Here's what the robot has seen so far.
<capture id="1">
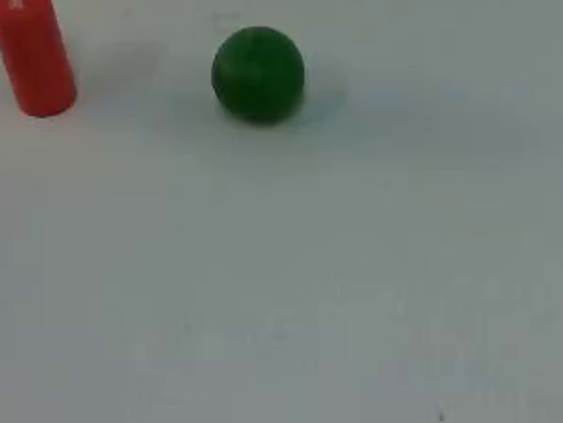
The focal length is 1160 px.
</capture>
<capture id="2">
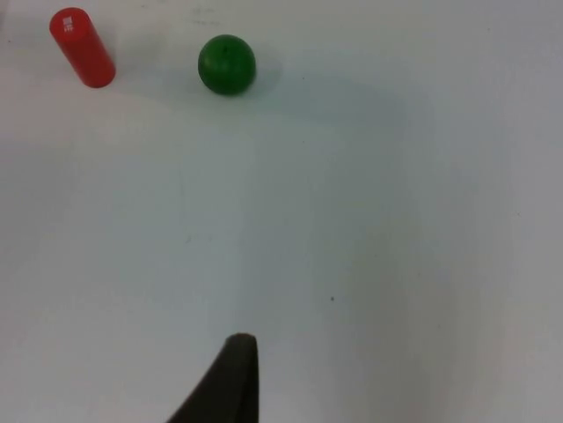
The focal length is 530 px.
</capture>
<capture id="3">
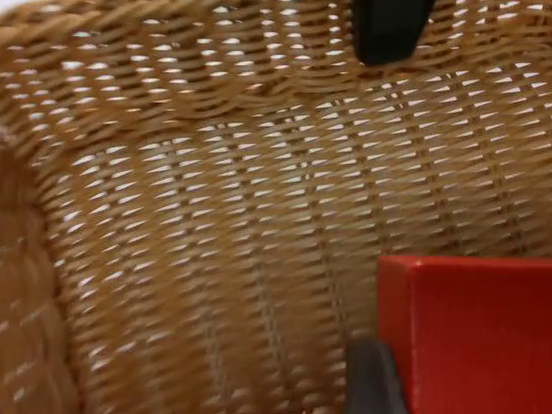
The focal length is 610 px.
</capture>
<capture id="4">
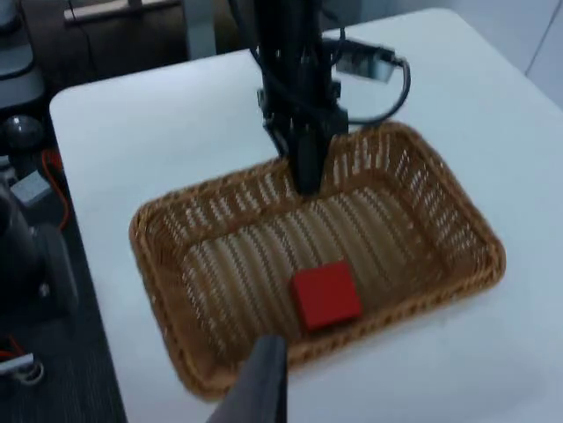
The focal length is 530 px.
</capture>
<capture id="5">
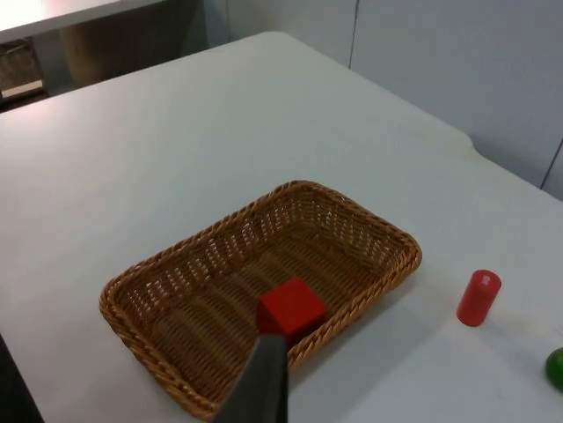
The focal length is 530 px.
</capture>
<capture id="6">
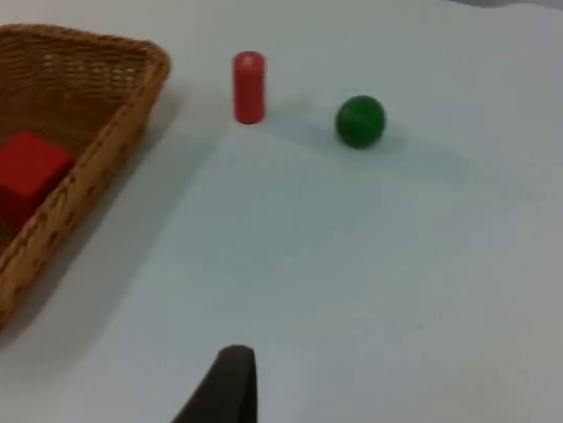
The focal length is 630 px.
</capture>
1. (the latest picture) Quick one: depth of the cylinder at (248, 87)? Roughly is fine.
550 mm or so.
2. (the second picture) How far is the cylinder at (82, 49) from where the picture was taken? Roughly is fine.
It's 389 mm away.
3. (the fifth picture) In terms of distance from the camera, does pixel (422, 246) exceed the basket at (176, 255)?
yes
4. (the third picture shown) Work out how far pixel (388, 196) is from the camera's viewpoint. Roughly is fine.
268 mm or so.
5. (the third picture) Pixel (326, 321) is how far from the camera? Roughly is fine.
Maybe 251 mm.
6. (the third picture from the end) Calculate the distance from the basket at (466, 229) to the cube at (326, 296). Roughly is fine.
Somewhere around 166 mm.
